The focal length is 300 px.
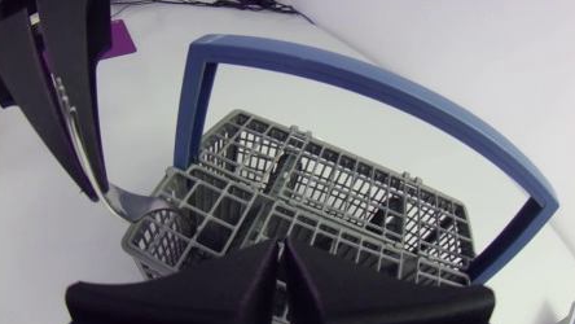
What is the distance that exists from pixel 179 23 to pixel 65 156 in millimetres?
726

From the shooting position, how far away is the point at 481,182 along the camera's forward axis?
0.469 metres

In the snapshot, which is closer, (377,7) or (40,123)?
(40,123)

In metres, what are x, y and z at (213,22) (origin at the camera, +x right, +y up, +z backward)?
(-0.198, 0.374, -0.711)

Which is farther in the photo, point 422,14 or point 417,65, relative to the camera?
point 417,65

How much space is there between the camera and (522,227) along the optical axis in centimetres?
12.7

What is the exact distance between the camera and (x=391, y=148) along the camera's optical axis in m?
0.468

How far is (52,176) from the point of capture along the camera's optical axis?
27.7 centimetres

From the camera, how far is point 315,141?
9.17 inches

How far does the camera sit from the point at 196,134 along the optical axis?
0.166 meters

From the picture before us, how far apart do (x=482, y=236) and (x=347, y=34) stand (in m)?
0.659

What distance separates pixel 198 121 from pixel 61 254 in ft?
0.716

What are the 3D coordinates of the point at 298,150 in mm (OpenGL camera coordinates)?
(8, 8, -219)

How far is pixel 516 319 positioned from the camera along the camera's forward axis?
26.8cm

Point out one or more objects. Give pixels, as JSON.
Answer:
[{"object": "cutlery", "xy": [128, 202]}]

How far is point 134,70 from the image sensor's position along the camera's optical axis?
0.472 metres

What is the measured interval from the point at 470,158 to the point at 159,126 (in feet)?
1.863

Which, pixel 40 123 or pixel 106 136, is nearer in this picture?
pixel 40 123
